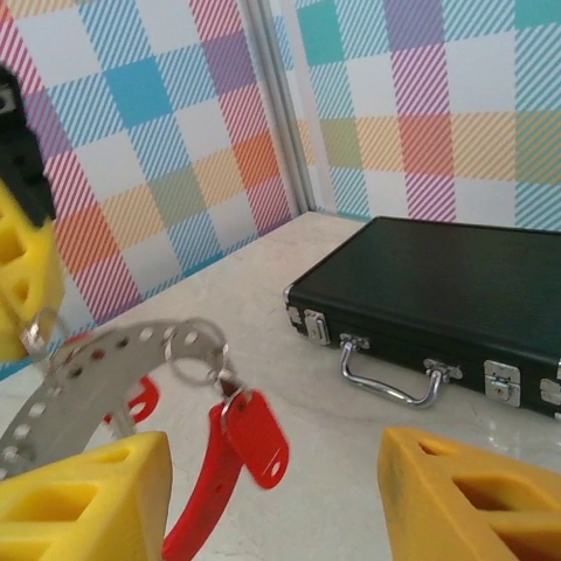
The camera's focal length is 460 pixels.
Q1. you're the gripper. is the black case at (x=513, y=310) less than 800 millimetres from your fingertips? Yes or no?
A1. Yes

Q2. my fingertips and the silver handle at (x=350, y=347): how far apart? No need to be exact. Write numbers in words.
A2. Three hundred eighty-two millimetres

